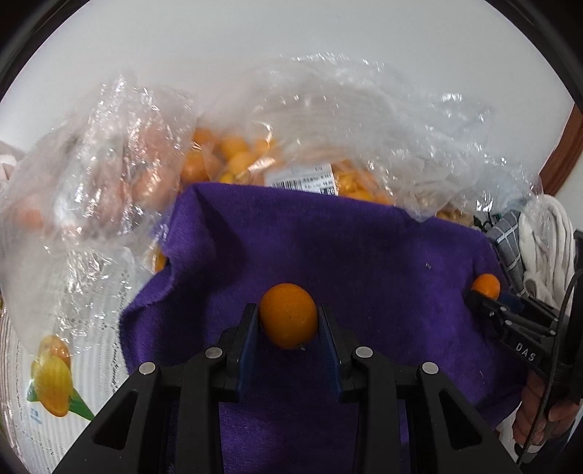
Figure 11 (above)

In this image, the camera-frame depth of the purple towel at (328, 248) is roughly 17 cm.
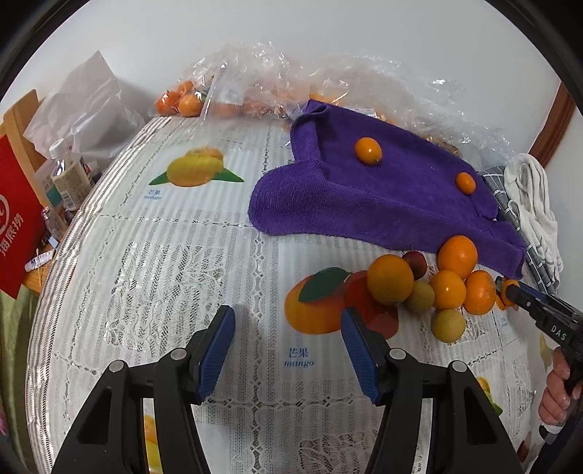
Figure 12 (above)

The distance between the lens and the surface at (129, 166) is 18 cm.
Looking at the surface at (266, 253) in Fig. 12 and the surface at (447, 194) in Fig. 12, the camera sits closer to the surface at (266, 253) in Fig. 12.
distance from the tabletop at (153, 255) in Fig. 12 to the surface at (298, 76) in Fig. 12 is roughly 31 cm
